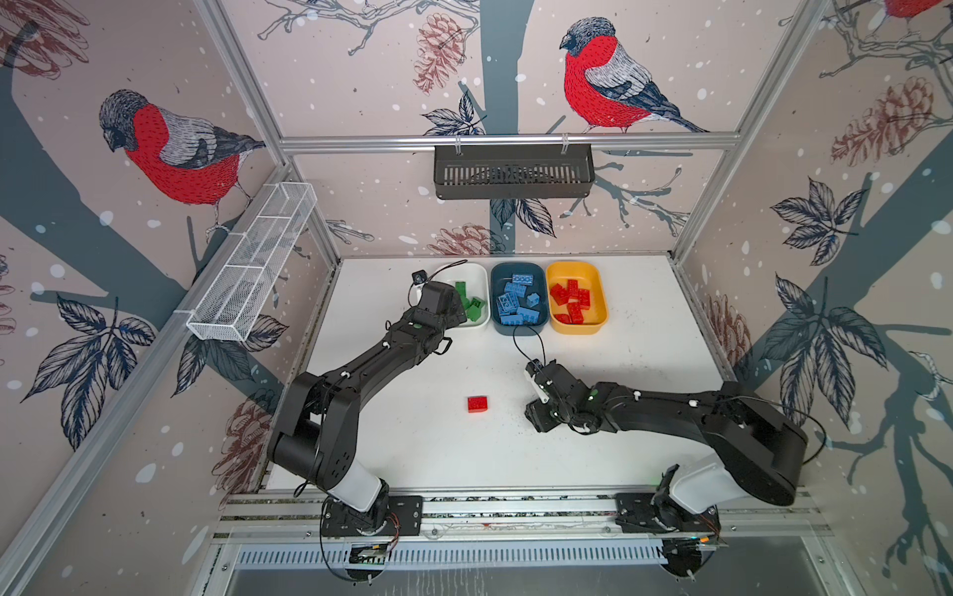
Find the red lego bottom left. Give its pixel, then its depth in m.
(476, 404), 0.893 m
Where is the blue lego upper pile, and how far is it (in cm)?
(528, 280), 115.1 cm
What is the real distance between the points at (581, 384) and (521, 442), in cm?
25.0
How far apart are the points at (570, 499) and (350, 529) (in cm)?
45.9
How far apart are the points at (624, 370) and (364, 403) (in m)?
0.715
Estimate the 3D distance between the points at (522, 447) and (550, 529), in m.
0.167
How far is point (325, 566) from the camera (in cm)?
68.6
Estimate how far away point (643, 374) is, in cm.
96.5
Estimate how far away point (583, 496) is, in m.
0.781
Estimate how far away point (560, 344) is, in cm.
103.5
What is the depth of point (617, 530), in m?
0.737
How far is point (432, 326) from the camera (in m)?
0.701
